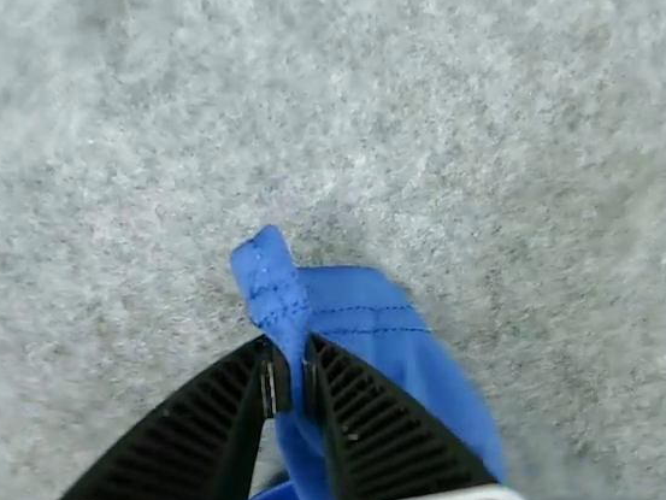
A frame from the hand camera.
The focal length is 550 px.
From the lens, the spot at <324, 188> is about 17.5 centimeters away.
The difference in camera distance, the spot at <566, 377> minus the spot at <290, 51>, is 2.8 centimeters.
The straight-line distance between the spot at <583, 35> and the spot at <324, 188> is 8.8 centimeters.
